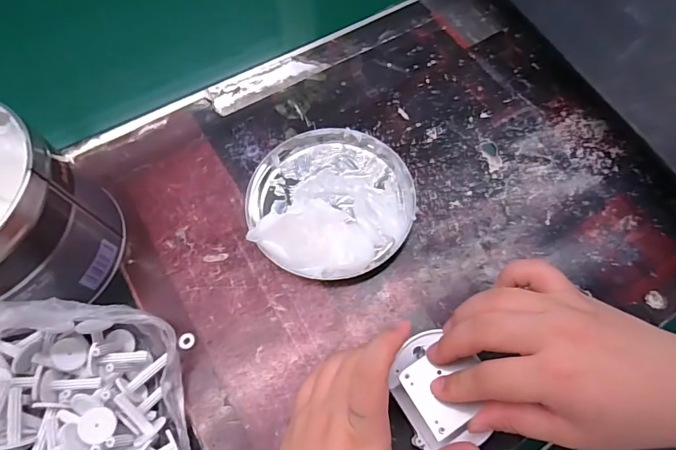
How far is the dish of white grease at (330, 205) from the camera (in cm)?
33.1
